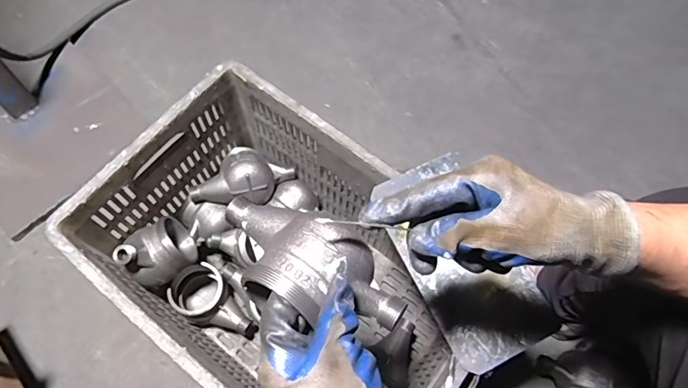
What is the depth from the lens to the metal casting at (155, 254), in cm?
67.9
